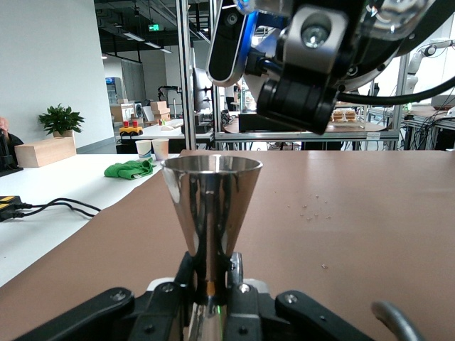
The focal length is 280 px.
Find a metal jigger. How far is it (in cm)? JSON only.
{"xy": [210, 186], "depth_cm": 10.3}
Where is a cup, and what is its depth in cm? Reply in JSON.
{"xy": [160, 143], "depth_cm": 117.2}
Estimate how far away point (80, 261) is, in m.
0.46
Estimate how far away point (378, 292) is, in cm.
36.5
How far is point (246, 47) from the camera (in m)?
0.21
